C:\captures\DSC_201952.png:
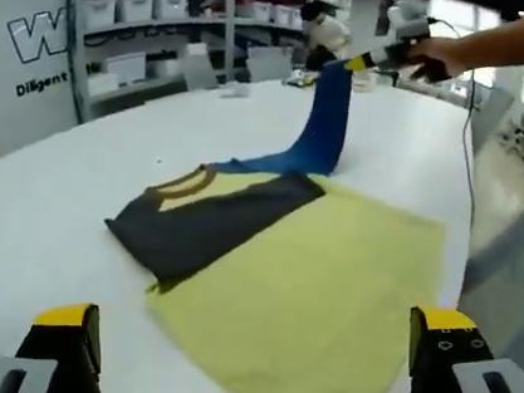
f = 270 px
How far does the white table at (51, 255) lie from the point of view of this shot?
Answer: 0.289 m
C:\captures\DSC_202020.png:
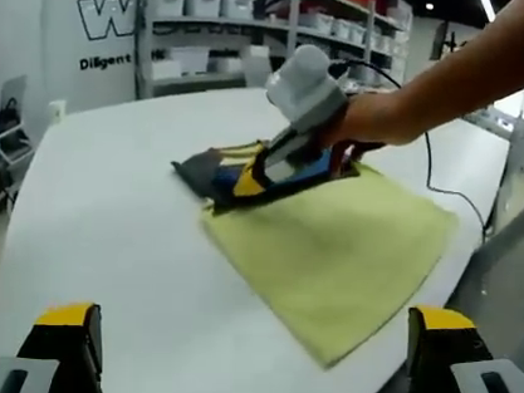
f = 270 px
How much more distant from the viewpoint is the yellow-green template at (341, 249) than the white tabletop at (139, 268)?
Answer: 0.051 m
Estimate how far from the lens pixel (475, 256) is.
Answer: 0.303 m
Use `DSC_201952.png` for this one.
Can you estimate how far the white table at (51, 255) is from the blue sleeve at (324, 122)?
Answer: 0.533 m
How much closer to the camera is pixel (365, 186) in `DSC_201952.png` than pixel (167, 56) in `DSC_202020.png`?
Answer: 1.679 m
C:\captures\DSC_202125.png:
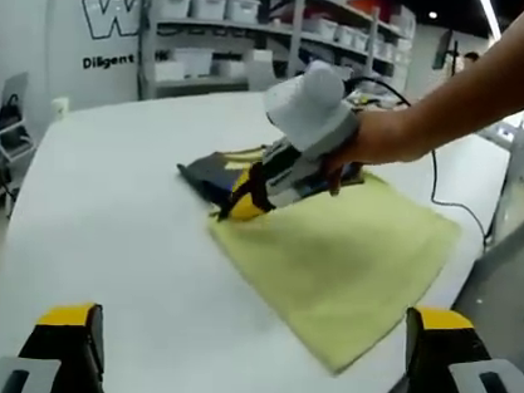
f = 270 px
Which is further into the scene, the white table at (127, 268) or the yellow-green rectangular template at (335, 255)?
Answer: The yellow-green rectangular template
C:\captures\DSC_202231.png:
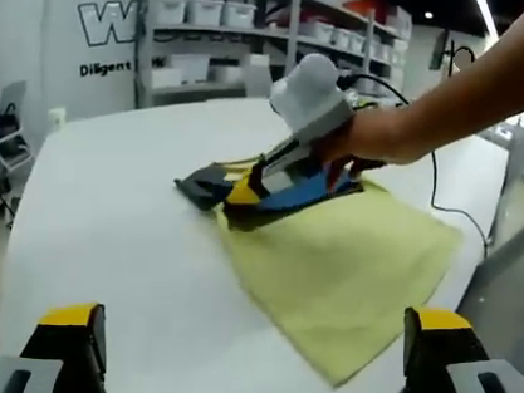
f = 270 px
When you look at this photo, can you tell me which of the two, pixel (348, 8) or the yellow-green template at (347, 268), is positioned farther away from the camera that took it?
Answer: Pixel (348, 8)
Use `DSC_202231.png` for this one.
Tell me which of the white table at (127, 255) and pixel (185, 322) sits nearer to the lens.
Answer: Pixel (185, 322)
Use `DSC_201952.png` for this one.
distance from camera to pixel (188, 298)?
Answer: 0.260 m
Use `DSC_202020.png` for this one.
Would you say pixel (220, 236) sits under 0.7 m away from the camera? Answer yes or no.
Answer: Yes
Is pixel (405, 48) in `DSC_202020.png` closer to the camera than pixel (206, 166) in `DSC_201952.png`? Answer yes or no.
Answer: No
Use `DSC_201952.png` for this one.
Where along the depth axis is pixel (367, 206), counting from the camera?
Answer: 0.409 m
